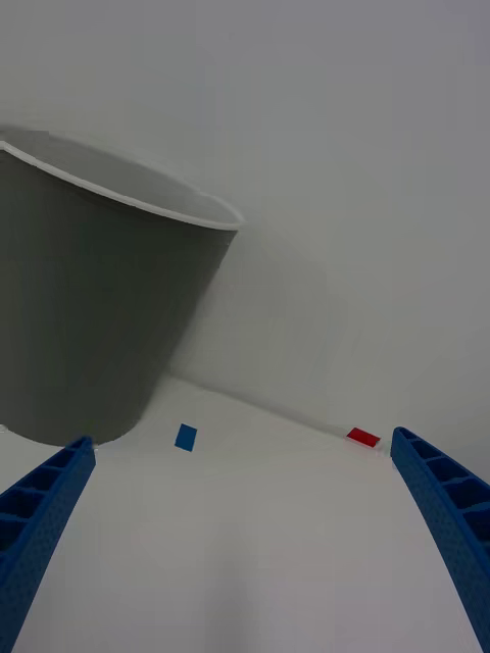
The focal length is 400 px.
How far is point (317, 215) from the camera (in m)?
0.44
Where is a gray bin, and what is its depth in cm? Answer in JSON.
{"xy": [91, 316], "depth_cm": 29.3}
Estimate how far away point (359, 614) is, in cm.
32.5
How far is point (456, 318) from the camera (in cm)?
48.9
